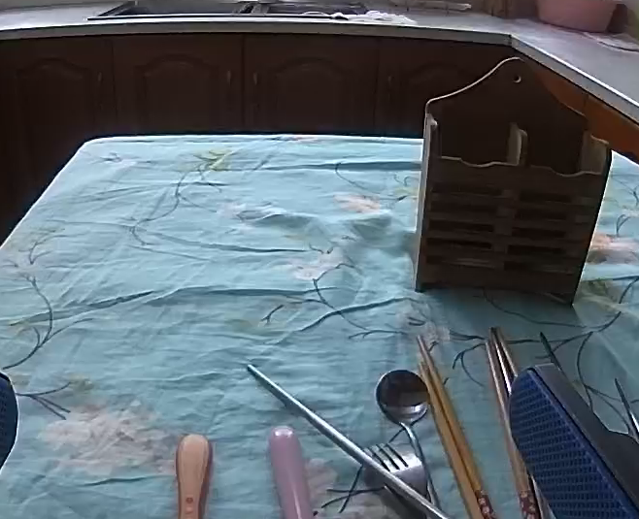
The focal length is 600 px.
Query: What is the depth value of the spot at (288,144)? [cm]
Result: Around 80.0 centimeters.
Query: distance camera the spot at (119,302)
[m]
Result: It's roughly 0.477 meters from the lens.
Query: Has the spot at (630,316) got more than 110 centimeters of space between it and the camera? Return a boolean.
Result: False
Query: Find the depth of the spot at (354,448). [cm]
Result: I'd say 35.2 centimeters.
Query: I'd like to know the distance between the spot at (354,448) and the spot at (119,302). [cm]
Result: ~23.6 centimeters
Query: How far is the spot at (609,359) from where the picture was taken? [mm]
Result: That's 442 millimeters.
